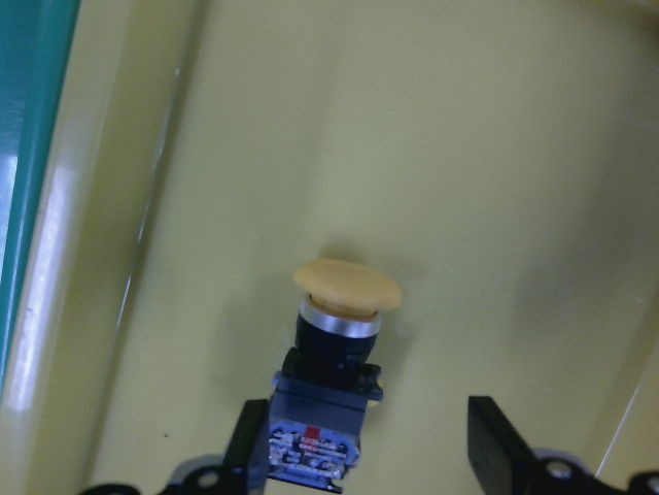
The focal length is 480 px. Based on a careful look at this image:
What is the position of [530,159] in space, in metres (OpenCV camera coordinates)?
(0.076, -0.034, 0.183)

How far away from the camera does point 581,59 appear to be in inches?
6.95

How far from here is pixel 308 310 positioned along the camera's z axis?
161 millimetres

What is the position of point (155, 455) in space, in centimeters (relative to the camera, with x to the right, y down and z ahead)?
(-7.3, 8.6, 19.7)

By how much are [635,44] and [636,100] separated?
0.066ft

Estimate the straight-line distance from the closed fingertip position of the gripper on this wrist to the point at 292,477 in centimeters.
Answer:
3.7

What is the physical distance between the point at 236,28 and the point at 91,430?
16.2 centimetres

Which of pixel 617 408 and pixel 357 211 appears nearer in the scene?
pixel 357 211

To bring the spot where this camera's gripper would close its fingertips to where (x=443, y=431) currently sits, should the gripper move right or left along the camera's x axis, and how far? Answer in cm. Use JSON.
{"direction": "right", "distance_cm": 3.6}

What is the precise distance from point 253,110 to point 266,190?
0.094ft

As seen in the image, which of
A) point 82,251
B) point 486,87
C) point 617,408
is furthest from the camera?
point 617,408

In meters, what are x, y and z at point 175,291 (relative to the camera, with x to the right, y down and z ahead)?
(-0.060, 0.017, 0.184)

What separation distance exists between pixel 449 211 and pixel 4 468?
0.601 feet

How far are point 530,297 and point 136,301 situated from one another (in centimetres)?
15.6

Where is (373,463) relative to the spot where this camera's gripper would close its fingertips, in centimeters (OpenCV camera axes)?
(0.6, 3.5, 4.5)

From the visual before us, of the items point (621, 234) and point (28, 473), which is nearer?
point (28, 473)

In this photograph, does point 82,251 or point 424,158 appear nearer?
point 82,251

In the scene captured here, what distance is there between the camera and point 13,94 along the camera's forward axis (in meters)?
0.167

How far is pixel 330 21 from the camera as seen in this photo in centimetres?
16.8

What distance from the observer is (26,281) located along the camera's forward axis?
0.497ft

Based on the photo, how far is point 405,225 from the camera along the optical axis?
0.605 ft

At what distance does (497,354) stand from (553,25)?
12.8cm

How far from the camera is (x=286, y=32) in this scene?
6.61 inches

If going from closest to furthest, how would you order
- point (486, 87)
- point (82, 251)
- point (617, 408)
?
1. point (82, 251)
2. point (486, 87)
3. point (617, 408)

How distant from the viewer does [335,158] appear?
0.178 meters

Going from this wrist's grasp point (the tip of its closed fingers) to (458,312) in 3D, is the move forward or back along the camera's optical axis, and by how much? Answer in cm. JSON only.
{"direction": "forward", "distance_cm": 3.3}

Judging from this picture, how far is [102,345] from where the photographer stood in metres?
0.177
